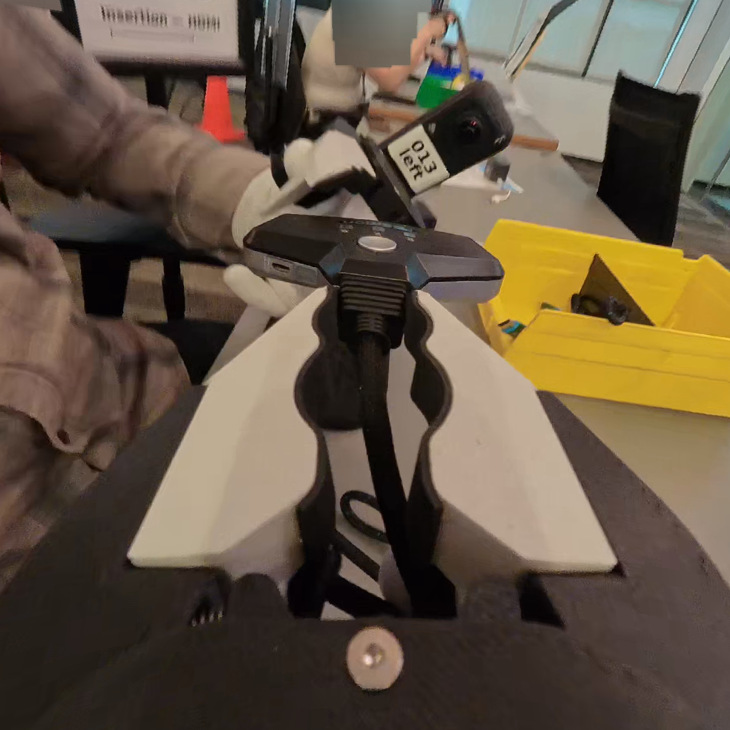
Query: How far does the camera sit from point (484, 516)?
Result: around 7.0 cm
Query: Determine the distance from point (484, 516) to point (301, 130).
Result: around 235.6 cm
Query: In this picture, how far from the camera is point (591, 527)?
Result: around 6.8 cm
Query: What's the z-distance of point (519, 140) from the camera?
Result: around 170.9 cm
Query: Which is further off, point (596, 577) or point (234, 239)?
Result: point (234, 239)
